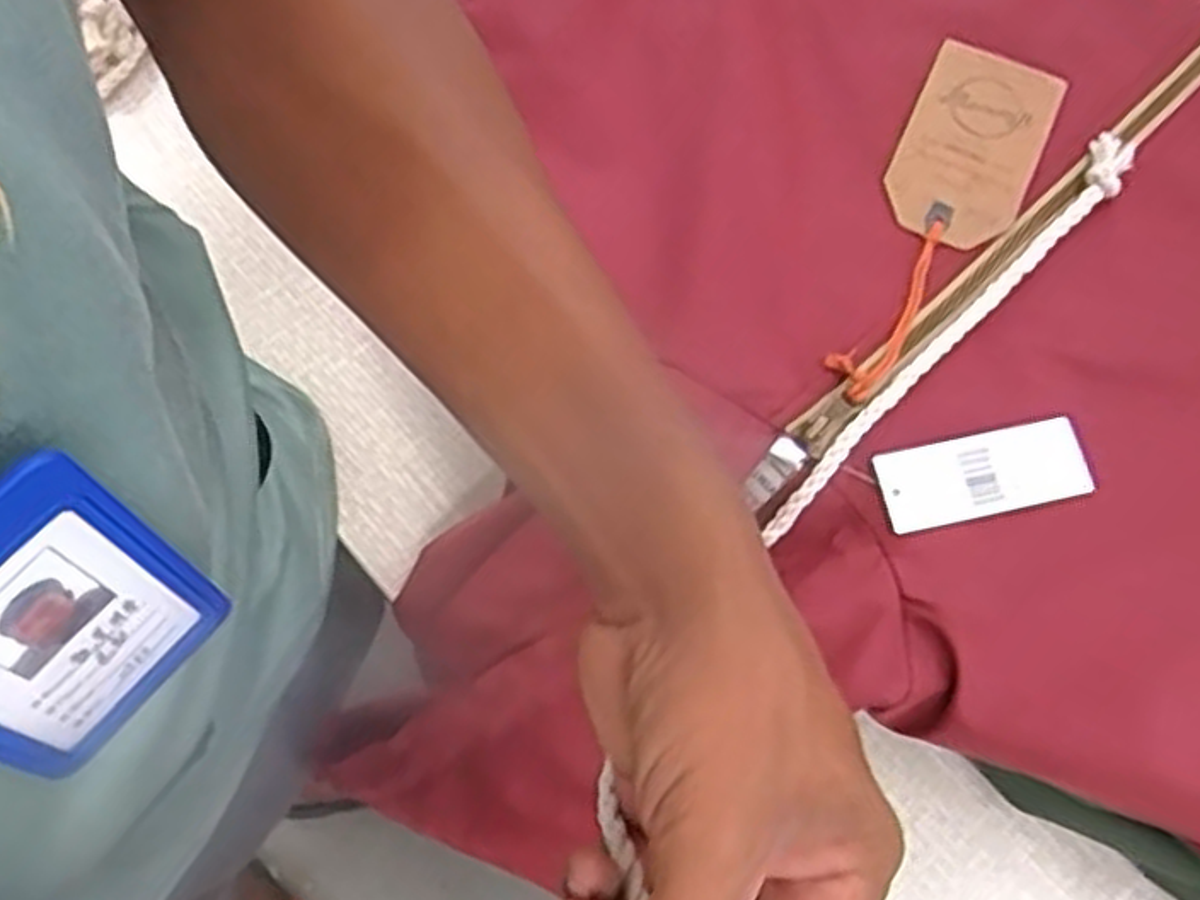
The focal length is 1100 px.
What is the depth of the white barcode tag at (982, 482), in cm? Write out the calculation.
Opposite edges: (881, 497), (1085, 454)
Real size ≈ 8.2 cm
Apparent size = √((1085 - 881)² + (497 - 454)²) = 208 px
Depth = focal length × real size / apparent size = 1100 × 8.2 / 208 = 43.4 cm
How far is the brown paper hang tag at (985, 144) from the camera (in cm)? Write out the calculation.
Opposite edges: (1012, 59), (940, 242)
Real size ≈ 8.6 cm
Apparent size = √((1012 - 940)² + (242 - 59)²) = 197 px
Depth = focal length × real size / apparent size = 1100 × 8.6 / 197 = 48.0 cm
